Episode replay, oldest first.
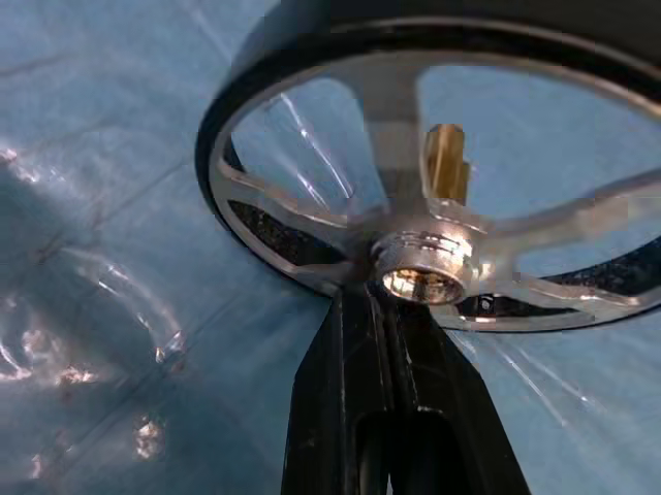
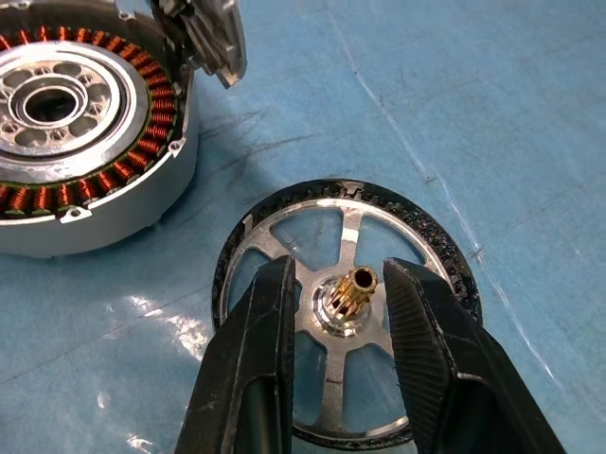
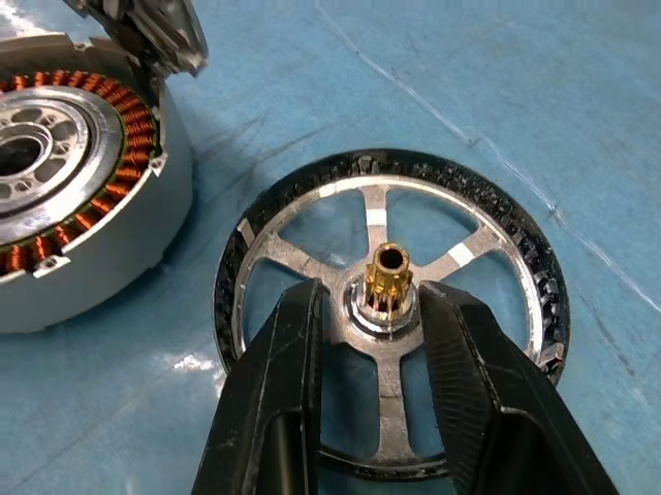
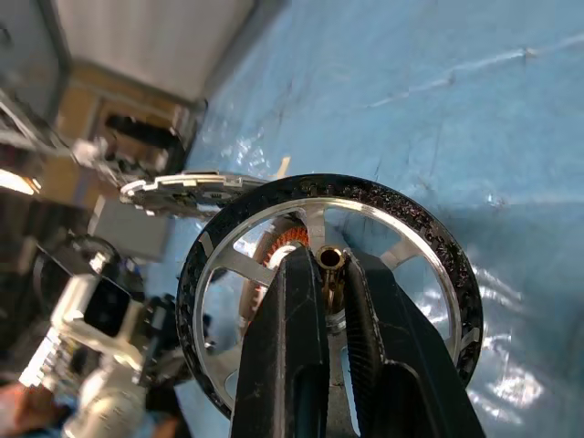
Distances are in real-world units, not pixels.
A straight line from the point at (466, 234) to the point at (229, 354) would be 10.3 cm long.
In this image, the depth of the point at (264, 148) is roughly 43.0 cm.
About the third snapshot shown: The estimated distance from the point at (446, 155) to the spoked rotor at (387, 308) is 7.2 cm.
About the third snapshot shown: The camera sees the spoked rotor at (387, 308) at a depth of 9.8 cm.
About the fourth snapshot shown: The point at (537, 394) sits 11.0 cm from the camera.
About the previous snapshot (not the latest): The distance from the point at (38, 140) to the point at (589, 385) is 16.7 cm.
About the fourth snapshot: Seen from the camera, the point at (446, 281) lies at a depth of 10.6 cm.
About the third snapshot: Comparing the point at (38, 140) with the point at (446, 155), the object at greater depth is the point at (446, 155).
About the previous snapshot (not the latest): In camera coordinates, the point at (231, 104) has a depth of 16.1 cm.
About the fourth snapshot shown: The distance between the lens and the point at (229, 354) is 11.2 cm.
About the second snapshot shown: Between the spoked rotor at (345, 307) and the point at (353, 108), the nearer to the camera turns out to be the spoked rotor at (345, 307).
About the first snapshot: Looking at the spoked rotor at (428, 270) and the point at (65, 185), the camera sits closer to the spoked rotor at (428, 270).
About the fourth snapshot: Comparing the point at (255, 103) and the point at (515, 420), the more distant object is the point at (255, 103).
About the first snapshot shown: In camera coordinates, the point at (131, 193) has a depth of 9.6 cm.
